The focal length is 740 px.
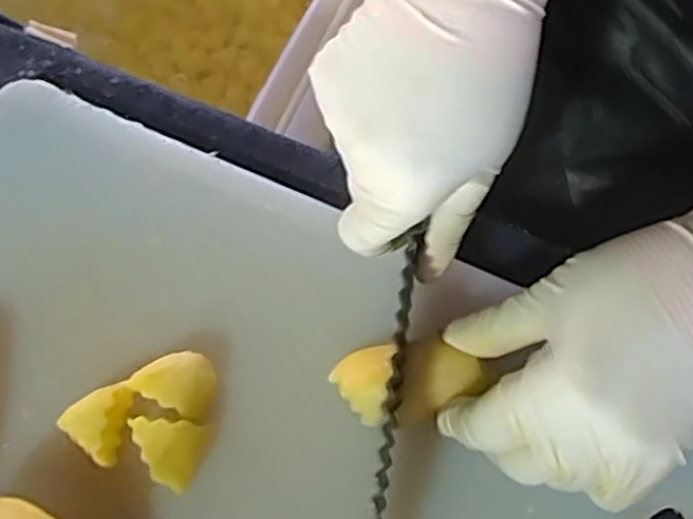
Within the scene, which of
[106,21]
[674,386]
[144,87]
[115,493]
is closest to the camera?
[674,386]

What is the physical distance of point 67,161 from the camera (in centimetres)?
34.4

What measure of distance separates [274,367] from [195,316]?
4.1 centimetres

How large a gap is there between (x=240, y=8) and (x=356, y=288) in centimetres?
70.7

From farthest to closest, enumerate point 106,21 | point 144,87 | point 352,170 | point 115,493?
point 106,21 > point 144,87 > point 115,493 > point 352,170

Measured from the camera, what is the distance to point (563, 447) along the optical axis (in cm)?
25.4

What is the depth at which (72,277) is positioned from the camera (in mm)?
330

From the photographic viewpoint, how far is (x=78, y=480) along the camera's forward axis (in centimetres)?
31.7

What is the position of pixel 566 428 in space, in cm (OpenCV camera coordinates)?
(7.3, 5.6, 25.0)

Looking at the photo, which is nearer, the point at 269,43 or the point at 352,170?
the point at 352,170

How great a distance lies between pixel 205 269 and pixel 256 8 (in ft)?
2.264

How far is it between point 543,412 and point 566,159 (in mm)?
175

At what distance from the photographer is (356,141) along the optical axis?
268 mm

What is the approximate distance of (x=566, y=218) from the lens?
1.247ft

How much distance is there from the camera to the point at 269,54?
94.1cm

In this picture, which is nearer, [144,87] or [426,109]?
[426,109]

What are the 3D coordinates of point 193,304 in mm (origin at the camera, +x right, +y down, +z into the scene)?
(-68, 19, 333)

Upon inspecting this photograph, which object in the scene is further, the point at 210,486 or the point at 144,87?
the point at 144,87

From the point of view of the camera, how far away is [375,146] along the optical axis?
26.3cm

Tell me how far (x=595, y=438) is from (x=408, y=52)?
0.143m

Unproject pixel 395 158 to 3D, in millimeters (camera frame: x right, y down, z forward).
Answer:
(17, -36, 259)

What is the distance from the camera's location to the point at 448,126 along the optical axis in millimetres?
253

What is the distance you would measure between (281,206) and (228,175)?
0.096 ft
